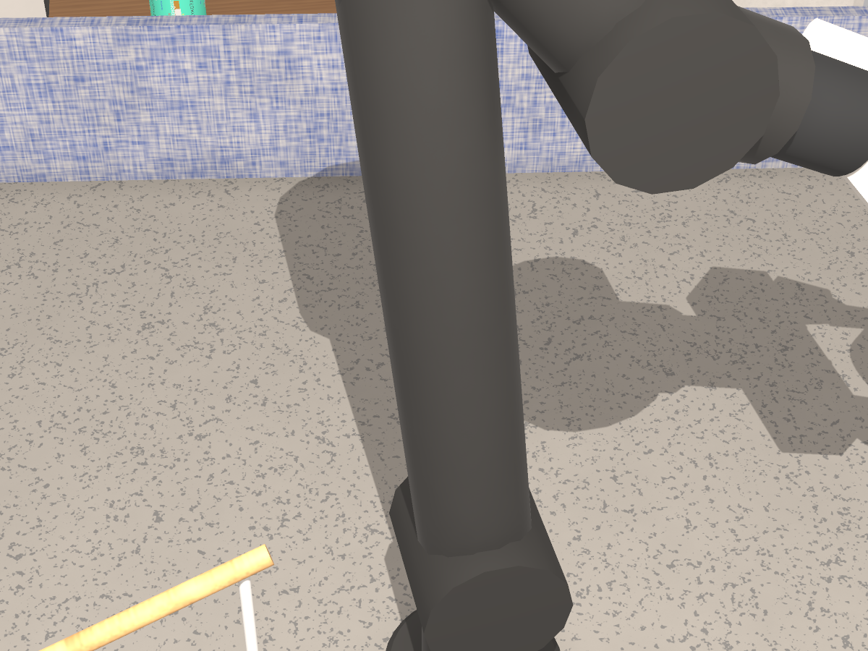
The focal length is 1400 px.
Camera distance of pixel (832, 129)?
[A] 1390 millimeters [B] 648 millimeters
[B] 648 millimeters
How far is pixel (324, 228) from me, looking through this camera?
[A] 1318 millimeters [B] 904 millimeters
[A] 1318 millimeters
Report the depth value at pixel (473, 383).
[A] 692 millimeters [B] 356 millimeters [C] 1345 millimeters
[A] 692 millimeters
Which has the larger depth value, pixel (393, 487) or pixel (258, 42)?
[A] pixel (258, 42) [B] pixel (393, 487)
[A] pixel (258, 42)
Could you estimate how far pixel (49, 421) is from the camera?
[A] 1917 millimeters [B] 1107 millimeters [C] 3318 millimeters
[B] 1107 millimeters
